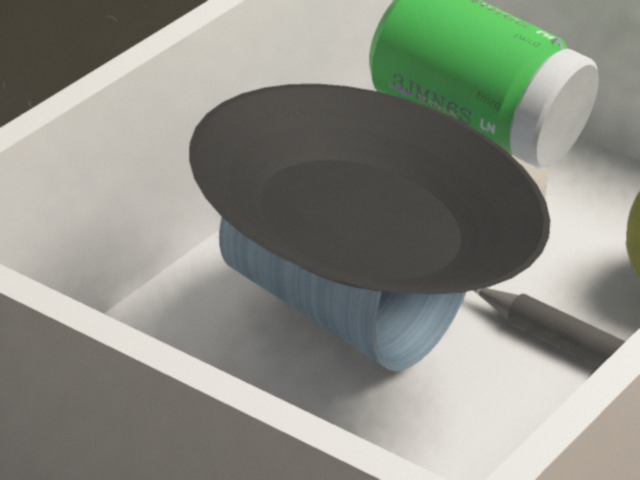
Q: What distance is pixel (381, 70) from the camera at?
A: 0.979 m
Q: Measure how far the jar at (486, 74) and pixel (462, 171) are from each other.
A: 0.066 m
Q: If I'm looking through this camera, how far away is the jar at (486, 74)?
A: 0.949 m
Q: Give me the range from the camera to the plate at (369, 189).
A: 0.891 m
